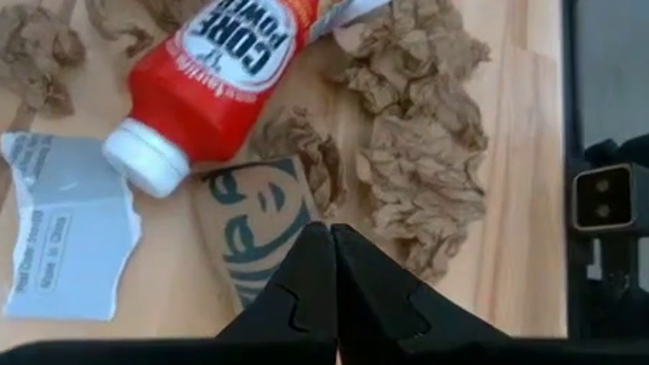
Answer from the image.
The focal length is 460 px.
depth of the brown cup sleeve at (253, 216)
I'd estimate 24.6 cm.
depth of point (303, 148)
I'd estimate 26.4 cm.
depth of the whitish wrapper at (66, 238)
I'd estimate 21.9 cm.
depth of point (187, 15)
I'd estimate 27.9 cm.
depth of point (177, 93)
I'd estimate 20.7 cm.
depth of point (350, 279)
I'd estimate 7.9 cm.
